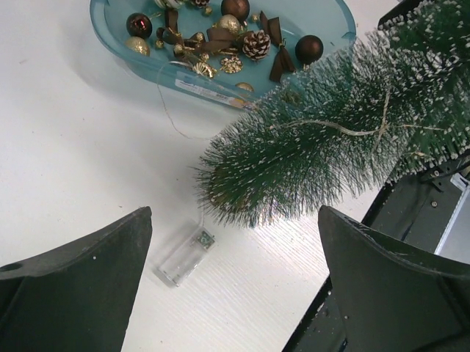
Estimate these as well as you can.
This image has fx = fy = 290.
Q: Zoomed in at the bottom of this image and scrolling up, which of the tree or the pine cone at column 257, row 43 comes into view first?
(1) the pine cone (2) the tree
A: 2
Q: If only the left half of the picture were blacked out, would the tree be mostly blacked out too?
(1) yes (2) no
A: 2
Q: Would a line sliding down from the top of the photo reach the pine cone before the tree?
(1) no (2) yes
A: 2
Q: If the photo were rotated a quarter turn clockwise, would the tree end up nearer the top or bottom?
(1) bottom (2) top
A: 1
Q: Would it be incorrect to say the pine cone sits farther from the lens than the tree?
(1) yes (2) no
A: 2
Q: To move the tray at column 325, row 18 farther from the frame's centre, would a right or left pan of the camera help?
(1) right (2) left
A: 2
